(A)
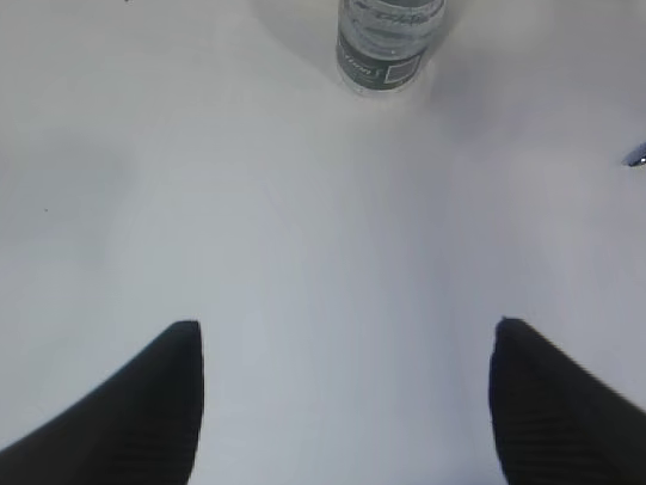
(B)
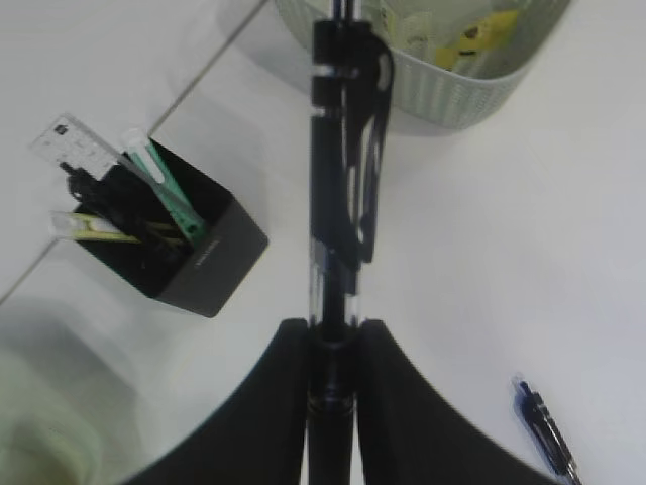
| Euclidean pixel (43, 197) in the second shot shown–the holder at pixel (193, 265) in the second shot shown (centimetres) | 20.1 |
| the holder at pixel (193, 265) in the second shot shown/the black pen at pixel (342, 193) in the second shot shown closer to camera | black pen |
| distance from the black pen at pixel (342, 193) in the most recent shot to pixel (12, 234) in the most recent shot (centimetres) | 40.0 |
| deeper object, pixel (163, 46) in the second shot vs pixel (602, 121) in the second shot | pixel (163, 46) in the second shot |
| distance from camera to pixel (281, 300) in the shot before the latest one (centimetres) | 41.2 |
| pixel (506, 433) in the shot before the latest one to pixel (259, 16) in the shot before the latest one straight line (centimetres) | 38.6 |
